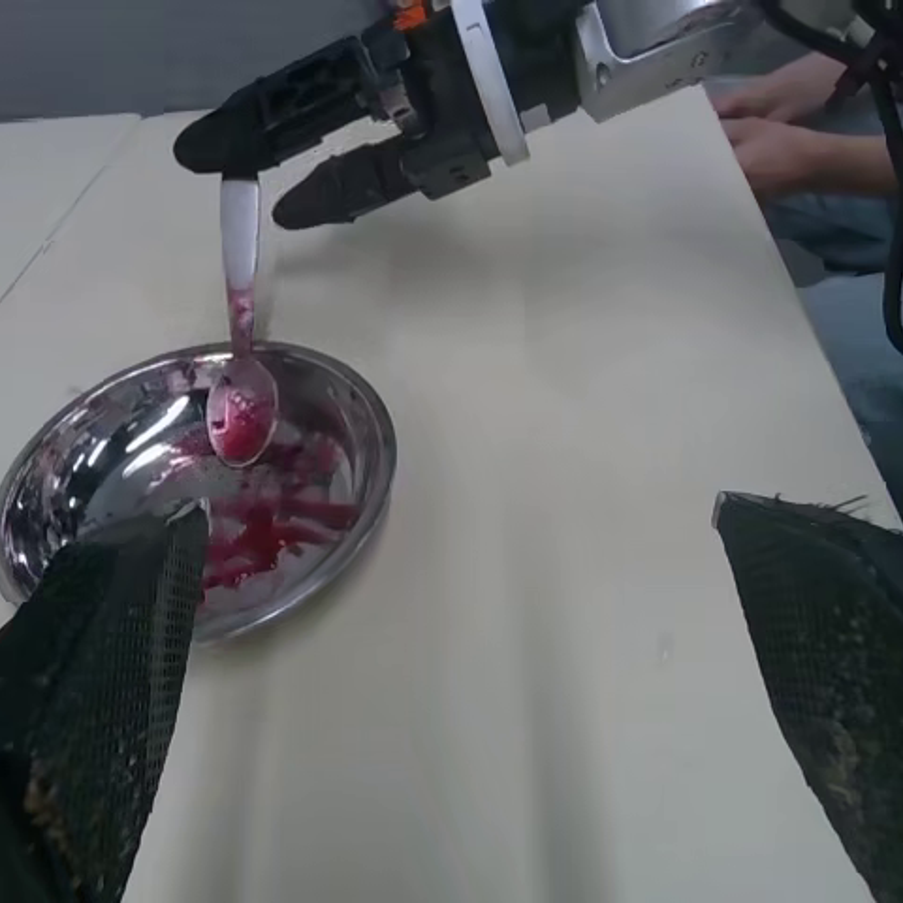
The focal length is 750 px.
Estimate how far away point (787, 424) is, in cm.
27.5
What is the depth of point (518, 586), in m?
0.24
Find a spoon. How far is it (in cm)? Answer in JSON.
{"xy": [243, 399], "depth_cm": 28.5}
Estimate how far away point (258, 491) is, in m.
0.27
